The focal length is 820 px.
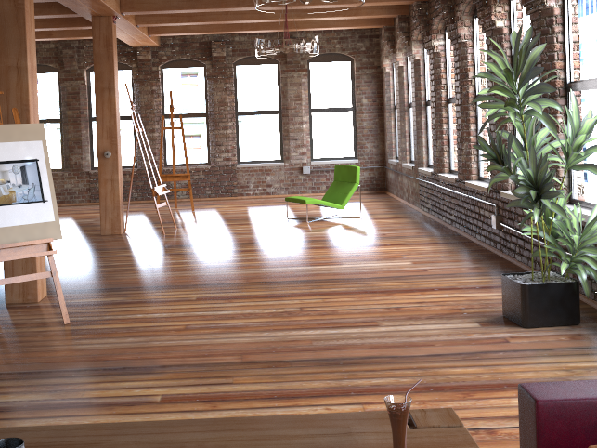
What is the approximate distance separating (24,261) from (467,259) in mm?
4392

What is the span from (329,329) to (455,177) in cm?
518

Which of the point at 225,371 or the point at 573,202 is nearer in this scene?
the point at 225,371

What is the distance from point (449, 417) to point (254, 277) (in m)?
5.48

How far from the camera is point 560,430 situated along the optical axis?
2.69m

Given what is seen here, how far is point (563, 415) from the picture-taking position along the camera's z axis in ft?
8.80

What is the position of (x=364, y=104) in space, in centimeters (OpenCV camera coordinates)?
(132, -239, 1637)

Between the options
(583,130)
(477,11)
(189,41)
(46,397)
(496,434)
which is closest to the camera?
(496,434)

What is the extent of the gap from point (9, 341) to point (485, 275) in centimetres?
424

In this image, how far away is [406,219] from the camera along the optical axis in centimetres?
1213

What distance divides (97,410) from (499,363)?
2.36 metres

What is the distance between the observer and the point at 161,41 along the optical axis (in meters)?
16.0

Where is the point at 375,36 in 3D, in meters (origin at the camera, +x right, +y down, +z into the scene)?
(1.54, -3.72, 16.16)

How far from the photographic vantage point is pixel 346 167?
12.6 metres

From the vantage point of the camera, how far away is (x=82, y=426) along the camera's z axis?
8.82 feet

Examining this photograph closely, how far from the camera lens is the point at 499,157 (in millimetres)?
5922

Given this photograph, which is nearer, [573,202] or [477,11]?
[573,202]

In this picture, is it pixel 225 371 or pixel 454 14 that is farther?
pixel 454 14

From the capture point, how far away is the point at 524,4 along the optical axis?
7.42 metres

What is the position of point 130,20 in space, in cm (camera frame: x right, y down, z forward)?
(-255, -306, 1214)

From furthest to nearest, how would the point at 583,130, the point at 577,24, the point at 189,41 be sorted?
the point at 189,41 > the point at 577,24 > the point at 583,130

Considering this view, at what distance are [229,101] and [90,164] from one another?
3074 mm

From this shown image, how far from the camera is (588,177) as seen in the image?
6828 millimetres
